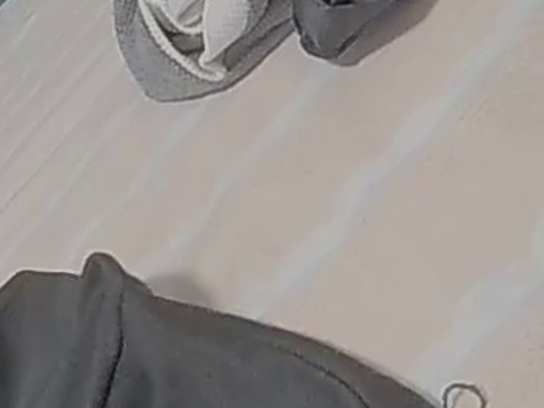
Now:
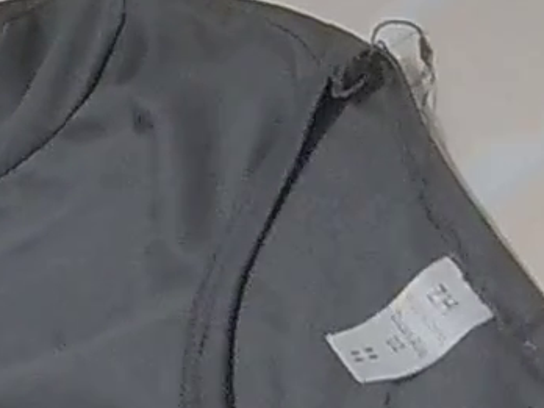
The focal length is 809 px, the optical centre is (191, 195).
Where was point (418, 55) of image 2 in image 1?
out of view
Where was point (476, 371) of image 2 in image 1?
out of view
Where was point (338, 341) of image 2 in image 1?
out of view
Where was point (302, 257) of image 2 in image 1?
out of view
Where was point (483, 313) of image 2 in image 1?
out of view
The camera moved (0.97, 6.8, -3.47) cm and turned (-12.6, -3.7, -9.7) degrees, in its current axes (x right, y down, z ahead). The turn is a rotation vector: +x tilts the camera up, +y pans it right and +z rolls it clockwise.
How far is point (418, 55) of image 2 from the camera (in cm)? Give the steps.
Same point in image 1: out of view, so can't triangulate
Depth: about 22.1 cm
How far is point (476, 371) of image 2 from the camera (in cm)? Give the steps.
Same point in image 1: out of view, so can't triangulate
Depth: about 15.1 cm
